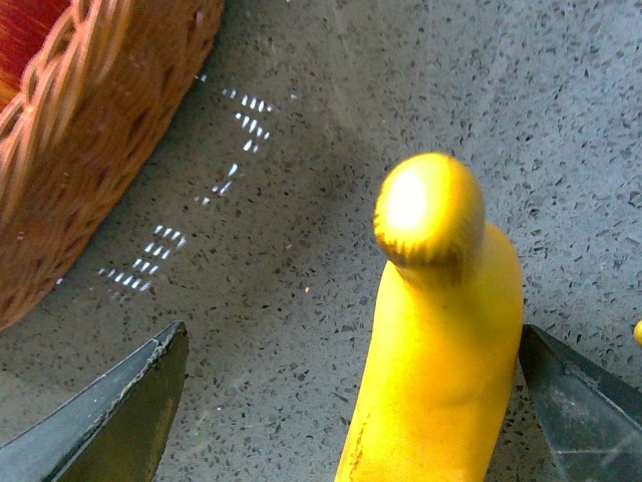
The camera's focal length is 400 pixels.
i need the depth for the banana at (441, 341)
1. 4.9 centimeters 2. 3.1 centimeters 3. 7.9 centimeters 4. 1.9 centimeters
3
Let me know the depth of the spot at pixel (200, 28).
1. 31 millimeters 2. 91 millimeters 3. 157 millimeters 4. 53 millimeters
3
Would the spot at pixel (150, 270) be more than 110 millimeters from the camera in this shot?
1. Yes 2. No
1
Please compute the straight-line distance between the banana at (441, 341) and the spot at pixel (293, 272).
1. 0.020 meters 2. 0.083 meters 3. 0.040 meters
2
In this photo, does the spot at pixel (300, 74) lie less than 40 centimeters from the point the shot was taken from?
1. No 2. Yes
2
